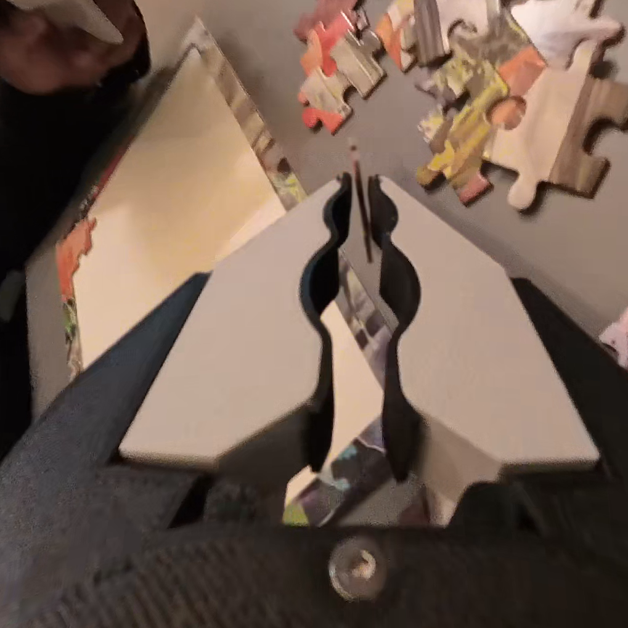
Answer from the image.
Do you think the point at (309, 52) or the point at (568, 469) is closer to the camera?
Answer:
The point at (568, 469)
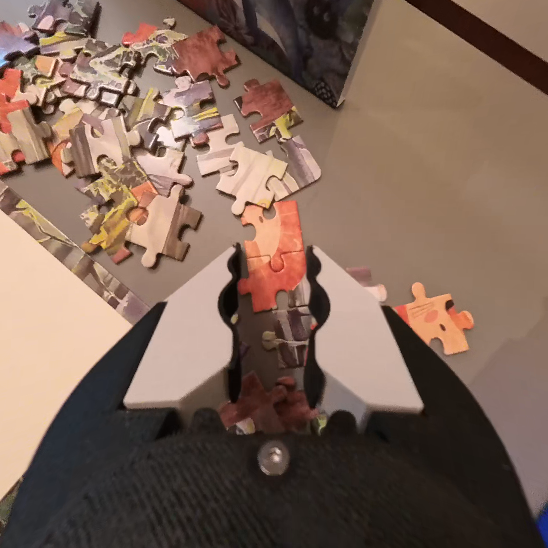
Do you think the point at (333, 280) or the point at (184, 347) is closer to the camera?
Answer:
The point at (184, 347)
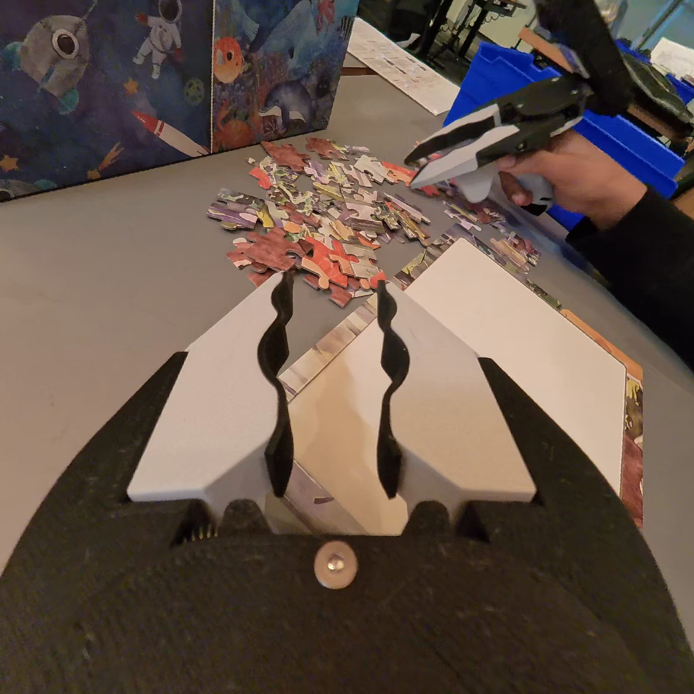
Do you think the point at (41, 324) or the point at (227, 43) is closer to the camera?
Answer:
The point at (41, 324)
